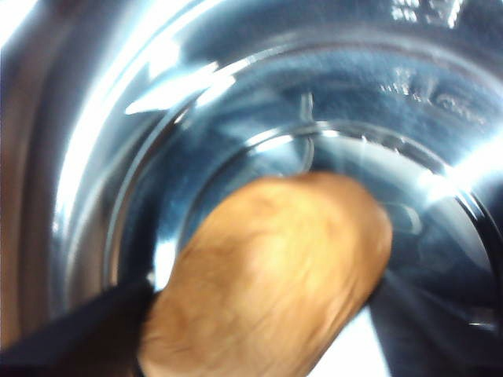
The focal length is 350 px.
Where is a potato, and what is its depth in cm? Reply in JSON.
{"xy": [267, 274], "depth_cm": 8.7}
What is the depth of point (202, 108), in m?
0.14
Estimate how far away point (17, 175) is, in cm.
12.6
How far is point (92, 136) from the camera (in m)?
0.14
